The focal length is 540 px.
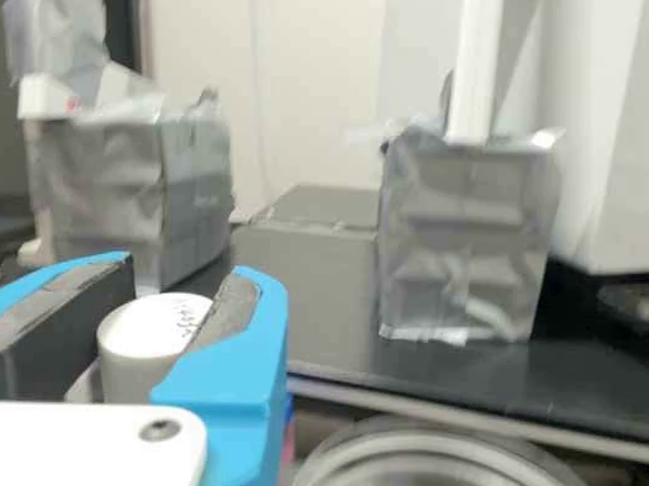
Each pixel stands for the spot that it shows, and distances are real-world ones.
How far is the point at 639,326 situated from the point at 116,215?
0.31 m

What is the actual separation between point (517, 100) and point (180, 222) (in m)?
0.24

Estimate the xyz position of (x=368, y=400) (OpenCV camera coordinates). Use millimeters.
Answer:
(21, 77, 263)

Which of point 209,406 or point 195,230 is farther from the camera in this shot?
point 195,230

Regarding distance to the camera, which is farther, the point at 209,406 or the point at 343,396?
the point at 343,396

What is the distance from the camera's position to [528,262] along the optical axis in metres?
0.29

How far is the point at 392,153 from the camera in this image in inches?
11.24

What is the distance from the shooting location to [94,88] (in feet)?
1.20

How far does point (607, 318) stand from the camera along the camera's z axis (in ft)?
1.13

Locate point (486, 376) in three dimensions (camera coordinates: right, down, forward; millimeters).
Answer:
(81, 67, 268)

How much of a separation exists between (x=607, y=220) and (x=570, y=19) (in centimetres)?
11.8

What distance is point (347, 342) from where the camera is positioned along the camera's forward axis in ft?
0.98

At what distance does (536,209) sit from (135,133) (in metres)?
0.24

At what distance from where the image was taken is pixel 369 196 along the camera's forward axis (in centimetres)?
75.4

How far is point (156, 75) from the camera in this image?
1.21 m

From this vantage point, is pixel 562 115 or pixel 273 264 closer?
pixel 562 115

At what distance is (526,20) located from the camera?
0.35 metres
